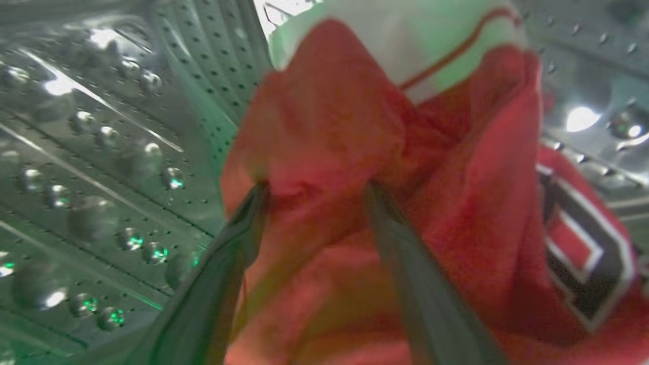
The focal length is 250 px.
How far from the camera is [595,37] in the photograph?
17.4cm
